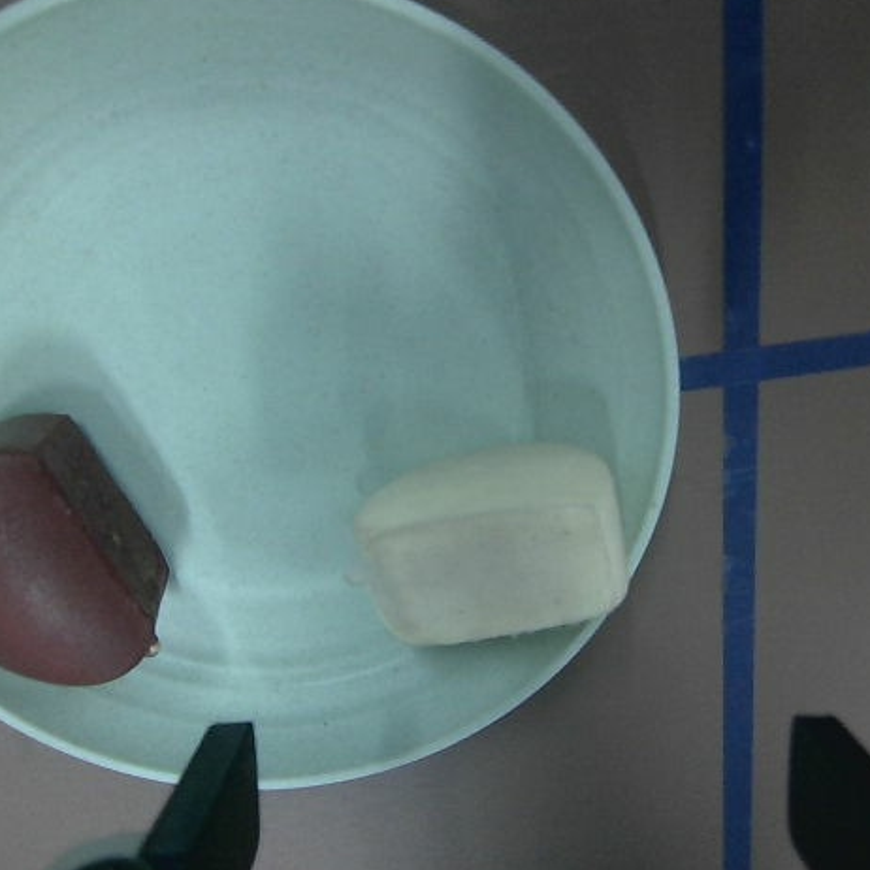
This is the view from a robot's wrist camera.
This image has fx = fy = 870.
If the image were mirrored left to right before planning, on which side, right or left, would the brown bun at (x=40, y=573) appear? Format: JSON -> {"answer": "right"}
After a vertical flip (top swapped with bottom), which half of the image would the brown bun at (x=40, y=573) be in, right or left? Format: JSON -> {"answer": "left"}
